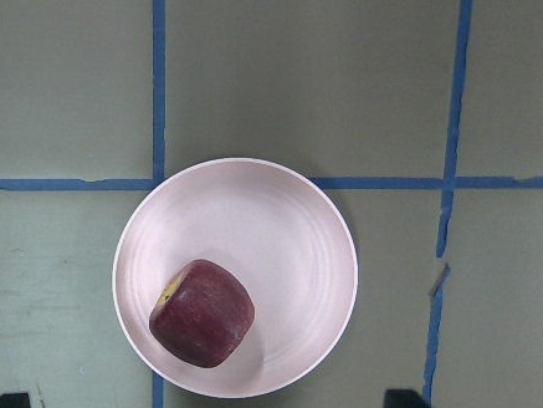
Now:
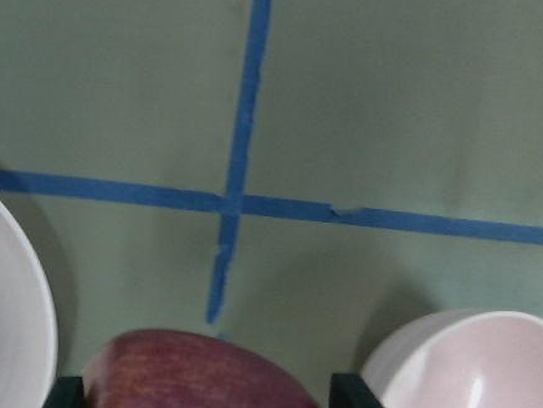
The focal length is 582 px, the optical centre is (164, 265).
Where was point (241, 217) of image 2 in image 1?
[455, 190]
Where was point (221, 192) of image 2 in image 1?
[442, 176]
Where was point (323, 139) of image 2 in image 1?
[506, 137]
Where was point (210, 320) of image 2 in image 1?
[438, 255]
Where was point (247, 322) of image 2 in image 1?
[462, 255]
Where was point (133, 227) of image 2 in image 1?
[390, 202]
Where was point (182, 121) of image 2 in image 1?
[416, 137]
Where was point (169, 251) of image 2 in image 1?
[412, 215]
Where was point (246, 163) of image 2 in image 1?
[457, 157]
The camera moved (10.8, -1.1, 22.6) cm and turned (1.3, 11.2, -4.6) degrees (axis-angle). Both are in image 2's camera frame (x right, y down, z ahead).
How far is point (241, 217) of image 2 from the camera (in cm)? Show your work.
Match in image 1: (455, 190)
Lens distortion: small
Corrected for the turn = (455, 190) rotated by (-1.3, -11.2, 4.6) degrees = (328, 226)
Parallax in x = 328 − 241 = 87 px
Pixels from centre = 328 − 164 = 164 px
Depth = (focal length × move right − pixels from centre × move ahead) / parallax = (582 × 10.8 − 164 × 22.6) / 87 = (6285.6 − 3706.4) / 87 = 2579.2 / 87 = 29.6 cm
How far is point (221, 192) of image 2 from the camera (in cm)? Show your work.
Match in image 1: (442, 176)
Lens distortion: small
Corrected for the turn = (442, 176) rotated by (-1.3, -11.2, 4.6) degrees = (317, 212)
Parallax in x = 317 − 221 = 96 px
Pixels from centre = 317 − 164 = 153 px
Depth = (focal length × move right − pixels from centre × move ahead) / parallax = (582 × 10.8 − 153 × 22.6) / 96 = (6285.6 − 3457.8) / 96 = 2827.8 / 96 = 29.5 cm
